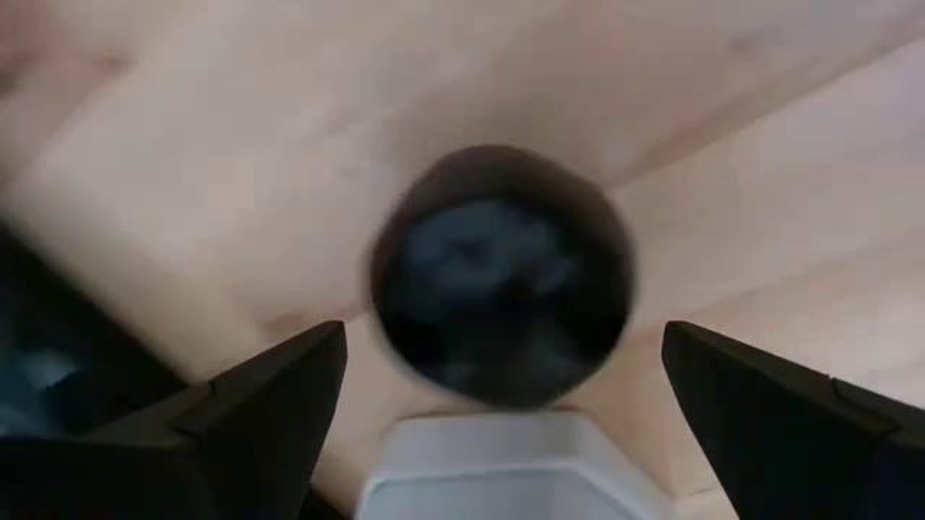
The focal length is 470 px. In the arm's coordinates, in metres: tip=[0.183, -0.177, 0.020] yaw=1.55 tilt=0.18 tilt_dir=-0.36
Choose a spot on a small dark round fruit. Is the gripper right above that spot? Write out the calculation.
Small dark round fruit: pixel (497, 289)
Where the gripper would land: (509, 346)
Gap right in the picture ≈ -0.003 m
Gap up in the picture ≈ 0.025 m
Picture right, in the arm's axes = (cos(yaw), sin(yaw)) = (cos(1.55), sin(1.55)) = (0.021, 1.000)
Picture up, in the arm's axes = (-sin(yaw), cos(yaw)) = (-1.000, 0.021)
Move = gap right × picture right + gap up × picture up = -0.003 × (0.021, 1.000) + 0.025 × (-1.000, 0.021) = (-0.025, -0.002) m
New position = tip + move = (0.183, -0.177) + (-0.025, -0.002) = (0.158, -0.179) m
Length of the move = √((-0.025)² + (-0.002)²) = 0.025 m
Lined up (within 0.02 m)? 0.025 ≥ 0.02, so no
